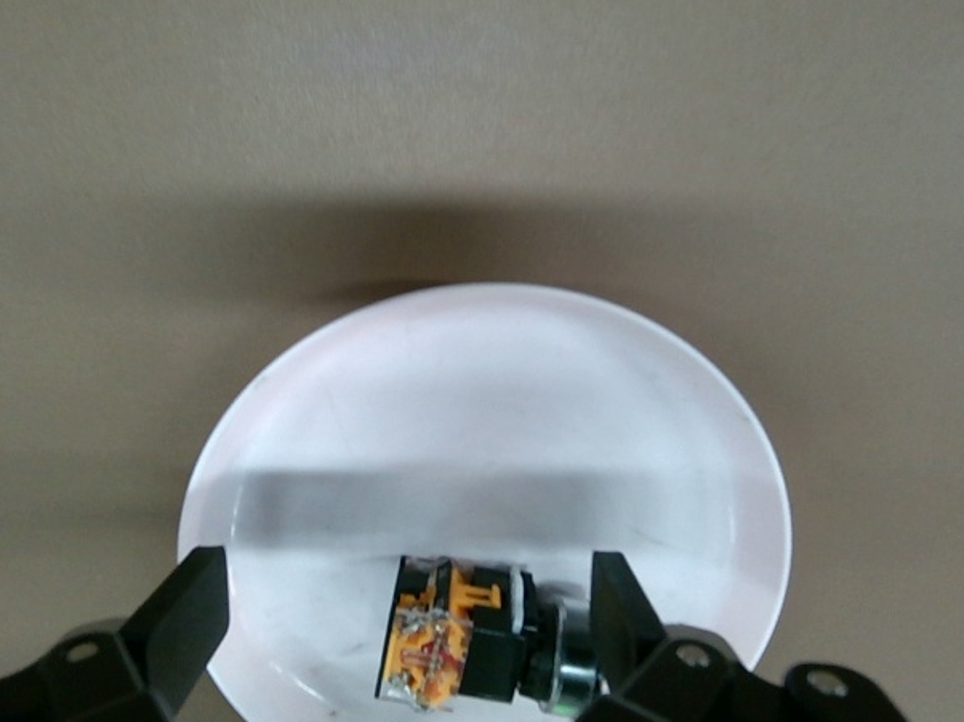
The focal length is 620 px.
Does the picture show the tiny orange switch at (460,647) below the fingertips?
Yes.
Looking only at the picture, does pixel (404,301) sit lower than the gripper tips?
No.
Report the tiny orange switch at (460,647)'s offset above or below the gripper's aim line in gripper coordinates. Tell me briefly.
It's 0.032 m down.
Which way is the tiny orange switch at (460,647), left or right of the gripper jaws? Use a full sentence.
With the gripper as reference, the tiny orange switch at (460,647) sits to the right.
